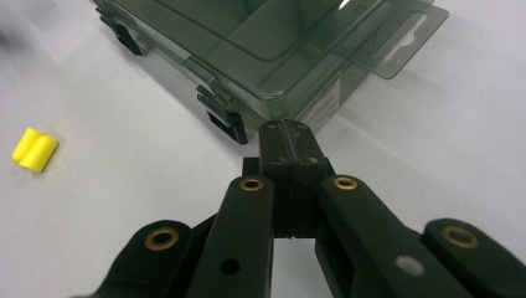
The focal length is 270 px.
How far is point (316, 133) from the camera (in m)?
0.141
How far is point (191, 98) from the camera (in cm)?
17.1
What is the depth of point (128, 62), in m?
0.201
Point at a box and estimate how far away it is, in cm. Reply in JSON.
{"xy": [320, 54], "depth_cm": 10.5}
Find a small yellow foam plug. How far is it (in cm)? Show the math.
Pixel: (37, 144)
Edges: (24, 166), (43, 134)
Span in the image = √((43 − 24)² + (166 − 134)²) = 37 px
Actual span ≈ 2.3 cm
Depth = focal length × actual span / span in the image = 270 × 2.3 / 37 = 16.8 cm
